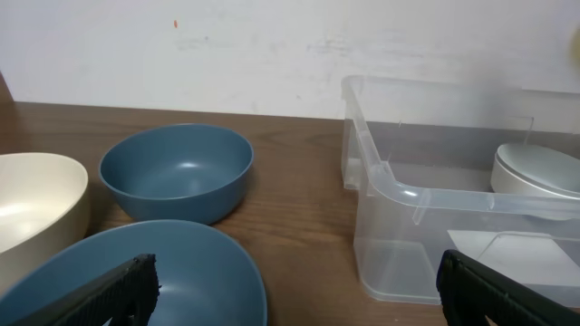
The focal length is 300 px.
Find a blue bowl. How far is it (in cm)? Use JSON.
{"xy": [174, 170], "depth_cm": 40.1}
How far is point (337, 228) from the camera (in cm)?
34.1
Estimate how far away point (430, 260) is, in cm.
22.7
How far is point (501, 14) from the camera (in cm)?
50.1
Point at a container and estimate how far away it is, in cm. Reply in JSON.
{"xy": [428, 129], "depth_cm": 44.1}
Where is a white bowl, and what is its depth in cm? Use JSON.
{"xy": [43, 177], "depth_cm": 33.3}
